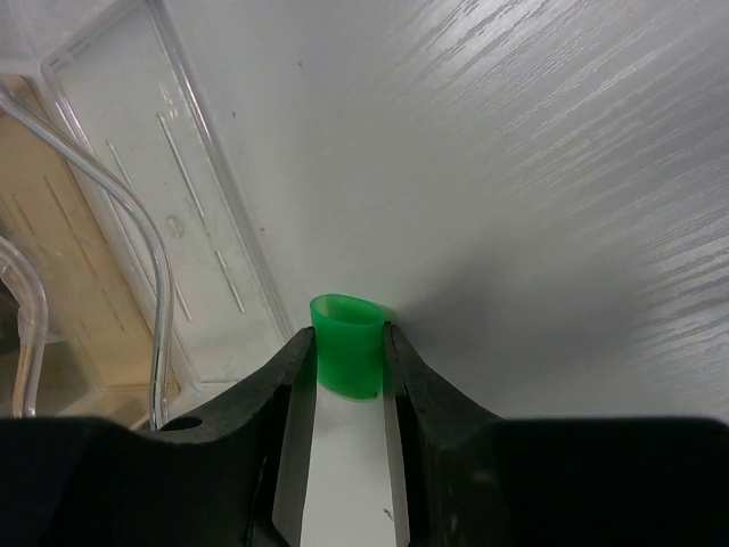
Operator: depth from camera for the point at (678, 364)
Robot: Depth: 11.6 cm.
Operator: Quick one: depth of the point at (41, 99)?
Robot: About 17.3 cm.
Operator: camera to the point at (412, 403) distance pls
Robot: About 8.2 cm.
